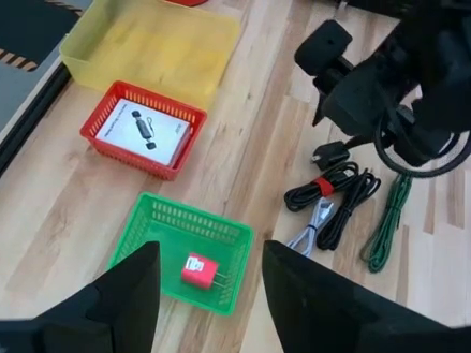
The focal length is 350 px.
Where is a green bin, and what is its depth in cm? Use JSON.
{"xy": [189, 231], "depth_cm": 48.1}
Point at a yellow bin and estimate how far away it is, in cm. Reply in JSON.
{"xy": [156, 44], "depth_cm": 64.7}
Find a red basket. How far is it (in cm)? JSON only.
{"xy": [122, 90], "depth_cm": 53.5}
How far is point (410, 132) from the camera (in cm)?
34.9
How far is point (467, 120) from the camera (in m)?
0.27
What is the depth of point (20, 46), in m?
1.73
